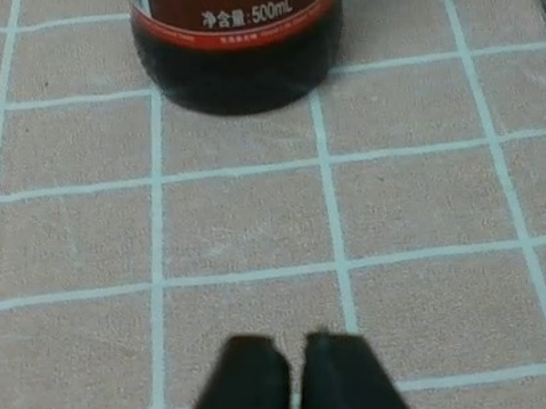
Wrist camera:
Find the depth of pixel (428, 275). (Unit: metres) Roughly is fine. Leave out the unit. 0.33
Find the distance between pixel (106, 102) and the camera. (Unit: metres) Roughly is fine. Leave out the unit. 0.39
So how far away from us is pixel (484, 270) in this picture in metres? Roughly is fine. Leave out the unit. 0.33
